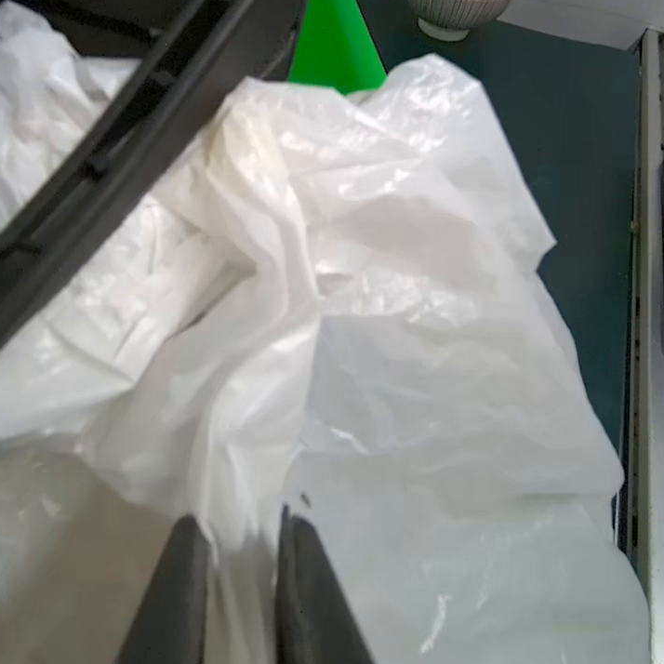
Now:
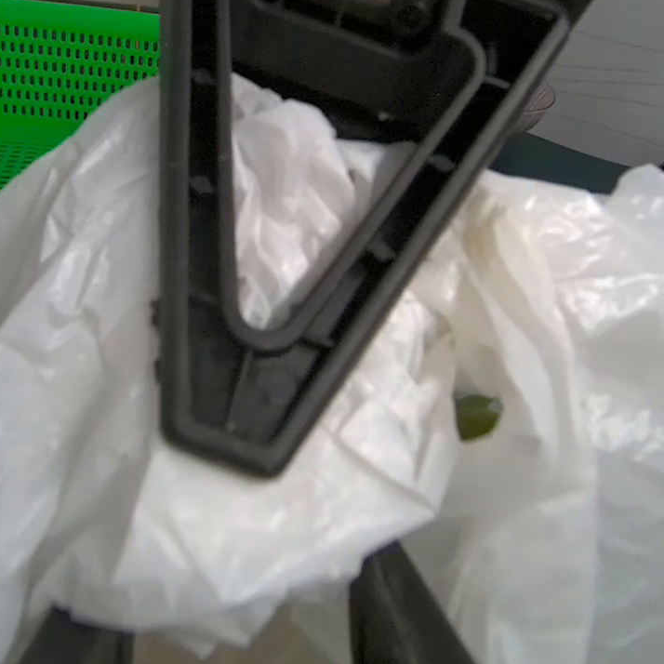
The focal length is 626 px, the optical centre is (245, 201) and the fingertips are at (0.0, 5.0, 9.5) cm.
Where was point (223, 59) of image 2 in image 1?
out of view
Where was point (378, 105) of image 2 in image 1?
[149, 22]
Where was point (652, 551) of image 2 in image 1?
[438, 396]
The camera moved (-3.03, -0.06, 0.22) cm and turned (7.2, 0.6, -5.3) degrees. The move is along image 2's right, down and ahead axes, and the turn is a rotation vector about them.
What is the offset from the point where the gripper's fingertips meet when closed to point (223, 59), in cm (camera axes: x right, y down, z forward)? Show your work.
Same point in image 1: out of view, so can't triangulate
Depth ≈ 8.4 cm
Right of the camera = (x - centre x) × depth / focal length = (223 - 245) × 8.4 / 626 = -0.3 cm
Down from the camera = (y - centre y) × depth / focal length = (59 - 201) × 8.4 / 626 = -1.9 cm
Offset = (right, down, depth) - fingertips = (-0.3, -1.9, 8.4) - (0.0, 5.0, 9.5) = (-0.3, -6.9, -1.1) cm
Would closing now pinch that exact spot? no
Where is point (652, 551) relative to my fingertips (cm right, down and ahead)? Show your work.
Same point in image 1: (438, 396)
Lens distortion: small
Without the rotation = (438, 396) rotated by (-7.2, -0.6, 5.3) degrees = (417, 503)
Disparity in x = 417 - 652 = -235 px
Pixels from centre = 417 - 245 = 172 px
Depth = (focal length × move right - pixels from centre × move ahead) / disparity = (626 × (-3.03) - 172 × 0.22) / (-235) = (-1896.78 - 37.84) / (-235) = -1934.62 / (-235) = 8.2 cm
Right of the camera ≈ 5.4 cm
Down from the camera ≈ 4.3 cm
Offset = (right, down, depth) - fingertips = (5.4, 4.3, 8.2) - (0.0, 5.0, 9.5) = (5.4, -0.7, -1.3) cm
Would closing now pinch that exact spot? no
